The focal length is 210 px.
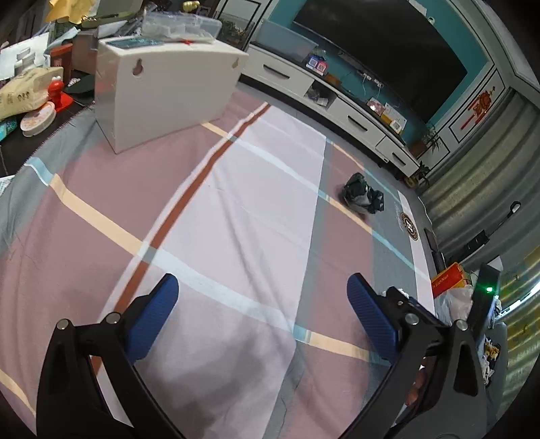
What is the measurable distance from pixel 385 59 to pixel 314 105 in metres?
0.917

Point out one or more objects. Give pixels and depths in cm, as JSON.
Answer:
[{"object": "white box", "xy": [162, 98], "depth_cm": 18.2}]

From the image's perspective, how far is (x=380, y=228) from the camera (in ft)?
1.129

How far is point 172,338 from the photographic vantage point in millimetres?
127

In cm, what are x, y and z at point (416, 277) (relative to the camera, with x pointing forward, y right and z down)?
(32.9, 32.2, 12.5)

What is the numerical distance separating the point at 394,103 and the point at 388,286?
84.10 inches

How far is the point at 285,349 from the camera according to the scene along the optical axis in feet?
0.521

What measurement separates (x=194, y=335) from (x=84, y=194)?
0.168m

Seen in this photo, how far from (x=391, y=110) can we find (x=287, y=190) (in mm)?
2142

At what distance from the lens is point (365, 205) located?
309 mm

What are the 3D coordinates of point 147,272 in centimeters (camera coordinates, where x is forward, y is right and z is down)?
(14.6, -9.3, 4.5)

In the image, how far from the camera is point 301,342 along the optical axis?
169 millimetres

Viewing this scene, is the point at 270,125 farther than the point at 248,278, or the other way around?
the point at 270,125

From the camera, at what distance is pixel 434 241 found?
1.684m

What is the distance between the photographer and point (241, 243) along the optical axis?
201 millimetres

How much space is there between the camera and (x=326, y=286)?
0.717 feet

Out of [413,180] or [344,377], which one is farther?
[413,180]

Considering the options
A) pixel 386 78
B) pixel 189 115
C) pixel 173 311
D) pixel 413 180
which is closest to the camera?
pixel 173 311
